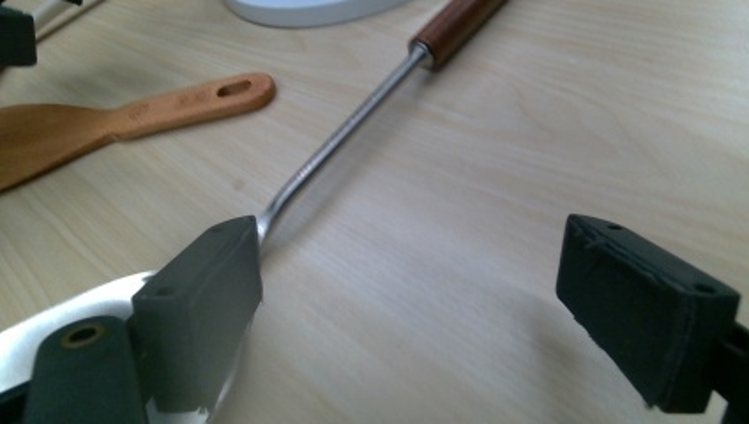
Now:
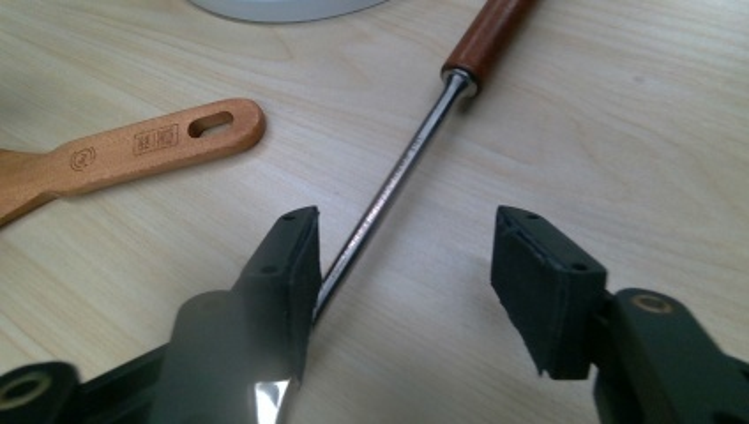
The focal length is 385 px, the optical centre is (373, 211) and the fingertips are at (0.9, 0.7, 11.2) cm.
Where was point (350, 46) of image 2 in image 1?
[350, 41]
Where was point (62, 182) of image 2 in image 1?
[121, 127]
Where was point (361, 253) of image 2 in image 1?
[319, 171]
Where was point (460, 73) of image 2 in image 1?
[420, 45]
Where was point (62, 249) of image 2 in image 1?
[110, 176]
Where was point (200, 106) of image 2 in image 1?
[229, 77]
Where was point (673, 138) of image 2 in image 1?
[597, 100]
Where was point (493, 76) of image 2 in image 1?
[455, 58]
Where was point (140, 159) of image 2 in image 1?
[178, 111]
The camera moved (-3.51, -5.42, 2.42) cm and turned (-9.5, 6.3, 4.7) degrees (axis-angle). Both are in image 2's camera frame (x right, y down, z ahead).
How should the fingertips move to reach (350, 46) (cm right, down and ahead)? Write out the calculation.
Match in image 1: (350, 41)
Lens distortion: small
Corrected for the turn = (350, 41) rotated by (9.5, -6.3, -4.7) degrees = (284, -41)
Parallax in y = -41 − 46 = -87 px
Pixels from centre = -41 − 211 = -252 px
Depth = (focal length × move down − pixels from centre × move ahead) / parallax = (385 × (-5.42) − (-252) × 2.42) / (-87) = (-2086.7 − (-609.84)) / (-87) = -1476.86 / (-87) = 17.0 cm
Right of the camera = (x − centre x) × depth / focal length = (350 − 373) × 17.0 / 385 = -1.0 cm
Down from the camera = (y − centre y) × depth / focal length = (46 − 211) × 17.0 / 385 = -7.3 cm
Offset = (right, down, depth) − fingertips = (-1.0, -7.3, 17.0) − (0.9, 0.7, 11.2) = (-1.9, -8.0, 5.8) cm
Would closing now pinch that exact spot? no
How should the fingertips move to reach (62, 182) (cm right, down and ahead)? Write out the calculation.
Match in image 1: (121, 127)
Lens distortion: small
Corrected for the turn = (121, 127) rotated by (9.5, -6.3, -4.7) degrees = (30, 73)
Parallax in y = 73 − 182 = -109 px
Pixels from centre = 73 − 211 = -138 px
Depth = (focal length × move down − pixels from centre × move ahead) / parallax = (385 × (-5.42) − (-138) × 2.42) / (-109) = (-2086.7 − (-333.96)) / (-109) = -1752.74 / (-109) = 16.1 cm
Right of the camera ≈ -13.2 cm
Down from the camera ≈ -1.2 cm
Offset = (right, down, depth) − fingertips = (-13.2, -1.2, 16.1) − (0.9, 0.7, 11.2) = (-14.1, -1.9, 4.9) cm
Would closing now pinch that exact spot? no
